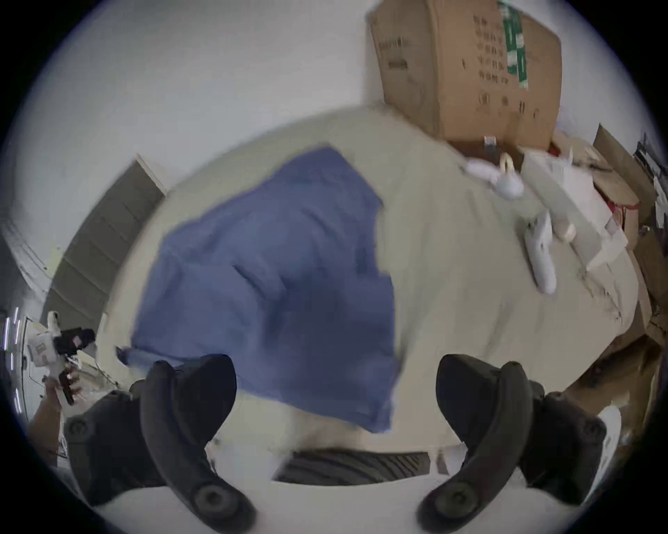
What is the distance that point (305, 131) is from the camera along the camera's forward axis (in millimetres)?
689

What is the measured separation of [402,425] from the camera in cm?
16.2

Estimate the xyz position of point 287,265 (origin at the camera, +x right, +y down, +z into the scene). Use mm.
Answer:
(-75, -3, 313)

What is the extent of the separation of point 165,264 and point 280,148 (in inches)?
22.34

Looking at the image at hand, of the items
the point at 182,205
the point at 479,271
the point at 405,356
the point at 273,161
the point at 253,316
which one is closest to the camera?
the point at 405,356

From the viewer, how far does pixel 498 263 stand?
0.23 m

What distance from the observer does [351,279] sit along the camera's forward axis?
0.896ft

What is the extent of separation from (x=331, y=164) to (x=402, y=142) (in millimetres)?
225

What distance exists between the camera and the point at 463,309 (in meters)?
0.21

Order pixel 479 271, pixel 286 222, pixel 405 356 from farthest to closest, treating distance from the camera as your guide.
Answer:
pixel 286 222 > pixel 479 271 > pixel 405 356

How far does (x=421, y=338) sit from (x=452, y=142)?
0.54m

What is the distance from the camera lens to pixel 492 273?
222 mm

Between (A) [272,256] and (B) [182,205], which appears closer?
(A) [272,256]

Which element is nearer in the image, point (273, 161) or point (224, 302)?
point (224, 302)

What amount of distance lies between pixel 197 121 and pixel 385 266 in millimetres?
1242

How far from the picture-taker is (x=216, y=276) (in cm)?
34.1

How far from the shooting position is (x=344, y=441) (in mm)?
165

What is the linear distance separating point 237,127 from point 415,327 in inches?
47.26

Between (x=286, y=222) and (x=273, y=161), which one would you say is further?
(x=273, y=161)

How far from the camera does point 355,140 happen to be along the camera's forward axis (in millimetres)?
517

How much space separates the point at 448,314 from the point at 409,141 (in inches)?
19.04

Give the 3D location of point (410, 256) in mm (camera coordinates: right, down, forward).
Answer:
(110, -16, 272)

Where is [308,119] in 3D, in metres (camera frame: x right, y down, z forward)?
(-0.129, -0.762, 0.825)
